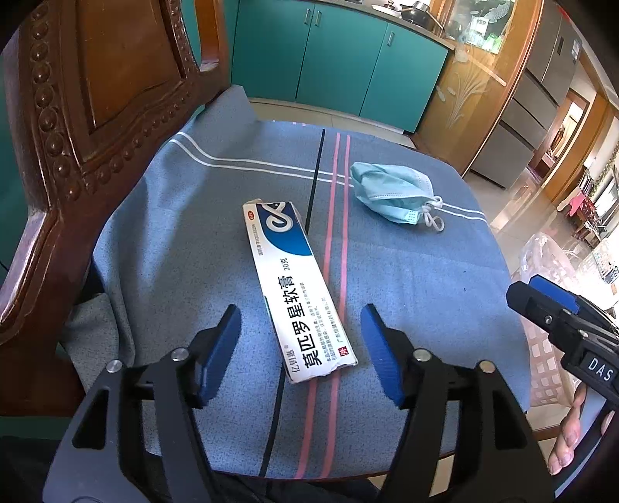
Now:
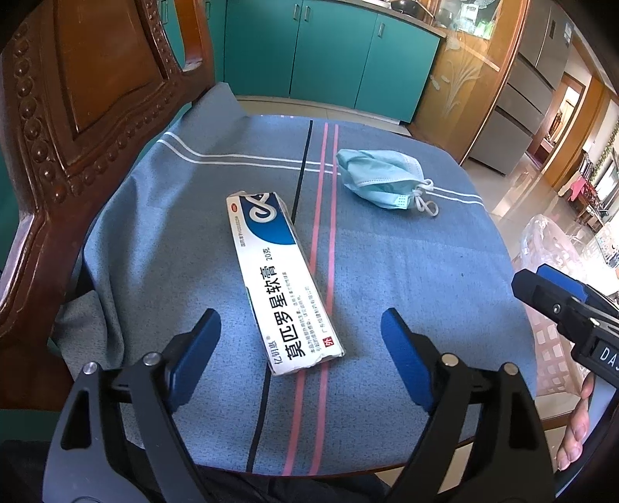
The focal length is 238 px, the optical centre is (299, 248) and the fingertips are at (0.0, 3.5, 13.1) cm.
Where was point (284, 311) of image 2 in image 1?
[301, 321]
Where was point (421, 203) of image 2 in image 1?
[429, 218]
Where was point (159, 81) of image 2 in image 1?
[177, 79]
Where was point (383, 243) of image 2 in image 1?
[392, 256]
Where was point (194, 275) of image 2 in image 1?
[208, 281]
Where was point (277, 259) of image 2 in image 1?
[295, 270]
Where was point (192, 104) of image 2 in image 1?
[205, 105]
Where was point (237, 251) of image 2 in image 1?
[255, 260]
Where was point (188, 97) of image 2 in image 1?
[204, 98]
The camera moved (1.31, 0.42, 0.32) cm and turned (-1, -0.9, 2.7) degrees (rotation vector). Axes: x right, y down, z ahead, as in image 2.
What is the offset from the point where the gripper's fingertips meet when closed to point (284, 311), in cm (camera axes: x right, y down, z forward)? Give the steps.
Same point in image 1: (301, 321)
Lens distortion: small
With the camera's turn undone = (301, 321) rotated by (1, 0.9, -2.7) degrees = (308, 316)
Parallax in x = 308 - 284 = 24 px
Pixels from centre = 308 - 299 = 9 px
Depth = (focal length × move right - pixels from centre × move ahead) / parallax = (238 × 1.31 - 9 × 0.32) / 24 = (311.78 - 2.88) / 24 = 308.9 / 24 = 12.9 cm
Right of the camera = (x - centre x) × depth / focal length = (284 - 299) × 12.9 / 238 = -0.8 cm
Down from the camera = (y - centre y) × depth / focal length = (311 - 248) × 12.9 / 238 = 3.4 cm
Offset = (right, down, depth) - fingertips = (-0.8, 3.4, 12.9) - (0.0, 3.5, 13.1) = (-0.8, -0.1, -0.2) cm
Between the fingers? yes
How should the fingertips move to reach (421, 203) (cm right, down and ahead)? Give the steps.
Same point in image 1: (429, 218)
Lens distortion: too large to triangulate
Estimated depth ≈ 19.6 cm
Right of the camera ≈ 11.3 cm
Down from the camera ≈ -4.2 cm
Offset = (right, down, depth) - fingertips = (11.3, -4.2, 19.6) - (0.0, 3.5, 13.1) = (11.3, -7.7, 6.5) cm
Between the fingers? no
